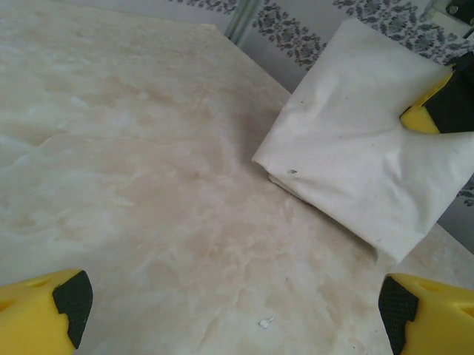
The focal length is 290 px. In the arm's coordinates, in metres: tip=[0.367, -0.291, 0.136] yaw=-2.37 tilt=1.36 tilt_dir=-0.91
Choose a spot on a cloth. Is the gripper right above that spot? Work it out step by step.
Cloth: pixel (338, 148)
Going straight down, the gripper lands: below the picture
Error right in the picture ≈ 0.148 m
Error up in the picture ≈ 0.225 m
Picture right, in the arm's axes = (cos(yaw), sin(yaw)) = (cos(-2.37), sin(-2.37)) = (-0.717, -0.697)
Picture up, in the arm's axes = (-sin(yaw), cos(yaw)) = (0.697, -0.717)
Move = error right × picture right + error up × picture up = 0.148 × (-0.717, -0.697) + 0.225 × (0.697, -0.717) = (0.051, -0.264) m
New position = tip + move = (0.367, -0.291) + (0.051, -0.264) = (0.418, -0.555) m
Length of the move = √(0.051² + (-0.264)²) = 0.269 m
Lined up (within 0.02 m)? 0.269 ≥ 0.02, so no
